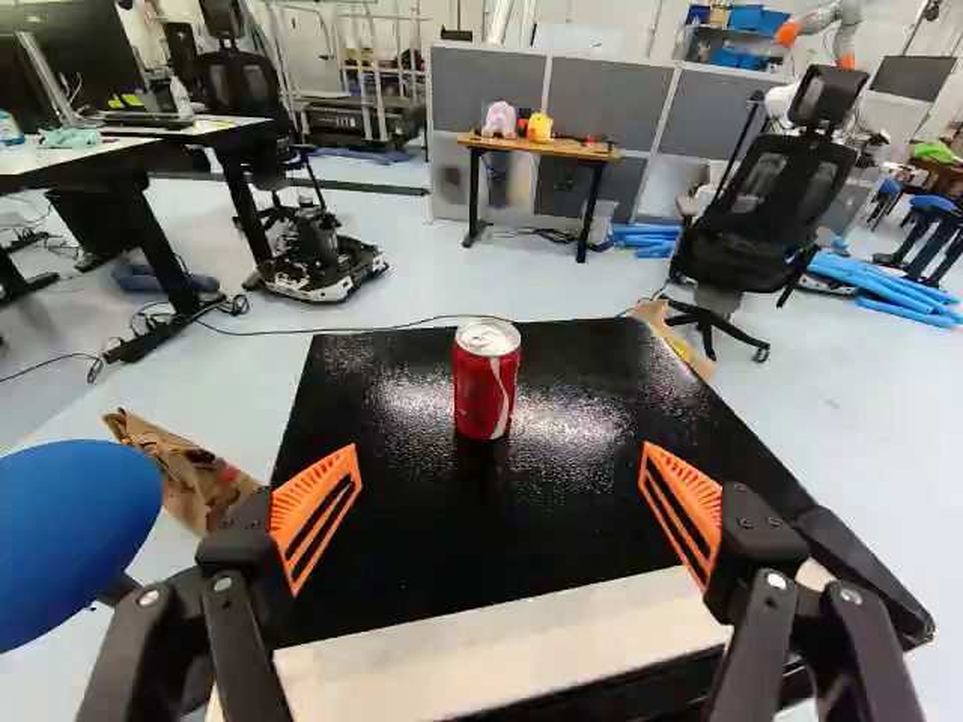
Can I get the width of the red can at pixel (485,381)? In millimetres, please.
I'd say 56 millimetres.
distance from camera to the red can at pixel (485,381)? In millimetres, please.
The depth is 296 millimetres.
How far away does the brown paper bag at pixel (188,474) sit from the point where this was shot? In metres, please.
About 0.891 metres from the camera.
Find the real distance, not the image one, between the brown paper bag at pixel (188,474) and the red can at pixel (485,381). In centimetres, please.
Best guess: 100.1 centimetres.
